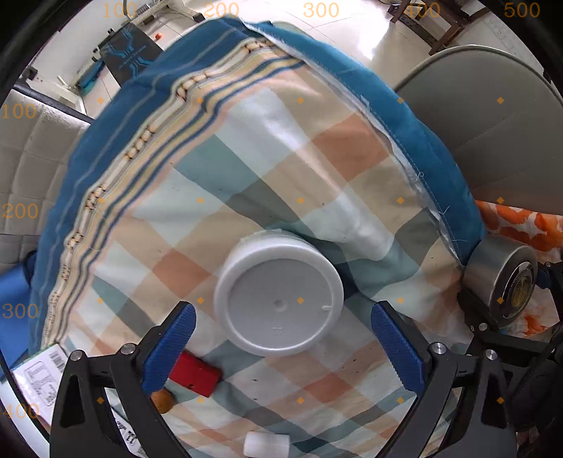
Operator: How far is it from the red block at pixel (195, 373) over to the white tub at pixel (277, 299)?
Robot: 10.5 cm
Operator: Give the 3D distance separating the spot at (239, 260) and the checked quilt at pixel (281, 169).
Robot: 4.8 cm
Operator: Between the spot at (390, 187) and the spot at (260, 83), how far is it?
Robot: 8.6 cm
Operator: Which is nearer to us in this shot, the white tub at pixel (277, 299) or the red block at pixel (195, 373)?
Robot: the white tub
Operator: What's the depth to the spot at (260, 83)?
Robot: 8.8 cm
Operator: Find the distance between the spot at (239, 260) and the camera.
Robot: 9.2 cm
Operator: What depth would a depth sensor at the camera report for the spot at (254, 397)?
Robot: 14.2 cm
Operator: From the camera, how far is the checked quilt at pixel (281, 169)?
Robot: 10.1 cm
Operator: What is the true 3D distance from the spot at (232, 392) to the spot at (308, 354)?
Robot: 7.4 cm
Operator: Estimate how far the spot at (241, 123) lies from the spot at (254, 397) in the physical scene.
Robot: 19.2 cm
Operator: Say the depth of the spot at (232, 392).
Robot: 14.1 cm
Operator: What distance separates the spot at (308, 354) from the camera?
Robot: 13.7 cm
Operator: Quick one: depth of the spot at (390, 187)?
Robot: 9.9 cm
